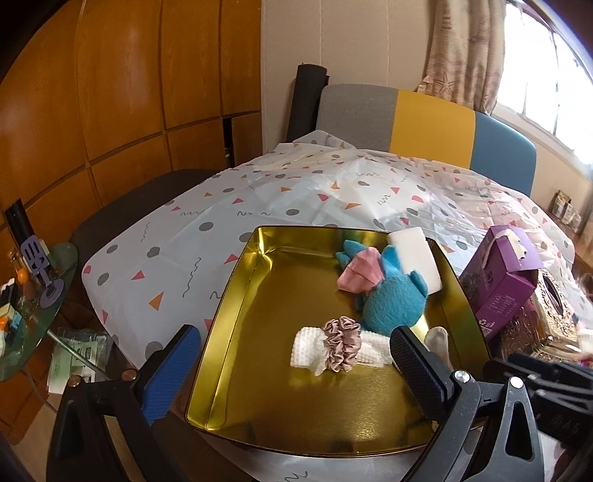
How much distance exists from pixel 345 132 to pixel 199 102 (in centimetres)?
73.7

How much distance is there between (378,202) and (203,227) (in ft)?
1.259

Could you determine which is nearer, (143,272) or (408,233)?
(408,233)

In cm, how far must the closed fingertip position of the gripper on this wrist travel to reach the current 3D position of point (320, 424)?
12.5

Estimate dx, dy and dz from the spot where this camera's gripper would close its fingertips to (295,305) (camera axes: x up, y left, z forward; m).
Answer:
(-0.024, -0.001, 0.150)

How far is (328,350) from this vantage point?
0.196 m

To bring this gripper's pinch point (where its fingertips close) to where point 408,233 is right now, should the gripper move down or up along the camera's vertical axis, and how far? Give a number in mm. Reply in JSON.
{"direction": "up", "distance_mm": 70}

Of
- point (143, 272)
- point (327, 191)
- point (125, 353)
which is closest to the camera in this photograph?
point (125, 353)

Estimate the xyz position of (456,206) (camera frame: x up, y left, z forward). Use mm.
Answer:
(168, -516, 581)

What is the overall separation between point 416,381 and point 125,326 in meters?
0.339

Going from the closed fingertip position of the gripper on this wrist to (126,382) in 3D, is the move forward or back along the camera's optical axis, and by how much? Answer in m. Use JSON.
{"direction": "back", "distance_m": 0.074}

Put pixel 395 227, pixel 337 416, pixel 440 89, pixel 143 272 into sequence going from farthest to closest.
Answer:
pixel 440 89 > pixel 395 227 > pixel 143 272 > pixel 337 416

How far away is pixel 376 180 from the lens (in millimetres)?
557

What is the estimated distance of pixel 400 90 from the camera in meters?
0.754

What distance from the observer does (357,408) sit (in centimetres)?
17.8

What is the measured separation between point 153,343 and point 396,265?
31.0 cm

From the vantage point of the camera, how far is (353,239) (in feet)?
1.082

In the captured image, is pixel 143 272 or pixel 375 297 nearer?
pixel 375 297

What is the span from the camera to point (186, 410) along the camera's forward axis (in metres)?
0.135

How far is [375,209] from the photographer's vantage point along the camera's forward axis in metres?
0.457

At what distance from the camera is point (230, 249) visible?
376 millimetres

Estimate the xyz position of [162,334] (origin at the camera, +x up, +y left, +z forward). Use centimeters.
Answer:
(-9.5, 16.6, 23.9)

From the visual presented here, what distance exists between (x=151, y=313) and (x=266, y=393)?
0.193m

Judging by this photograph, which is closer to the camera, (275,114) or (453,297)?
(453,297)

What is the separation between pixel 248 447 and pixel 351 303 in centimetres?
20.7

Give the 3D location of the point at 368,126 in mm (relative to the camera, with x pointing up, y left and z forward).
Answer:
(600, -338, 873)

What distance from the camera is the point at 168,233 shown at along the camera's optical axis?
1.383 ft
